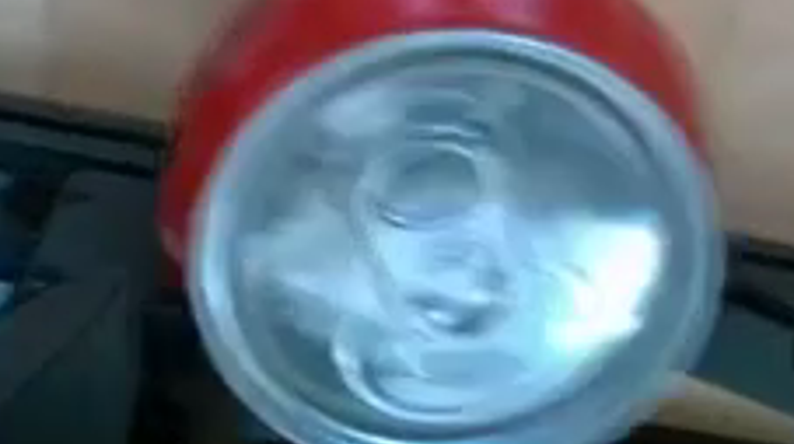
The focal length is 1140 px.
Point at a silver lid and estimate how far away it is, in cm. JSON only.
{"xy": [456, 249], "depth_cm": 12.3}
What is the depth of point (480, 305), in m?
0.125
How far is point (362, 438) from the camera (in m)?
0.129
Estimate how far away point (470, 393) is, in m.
0.127
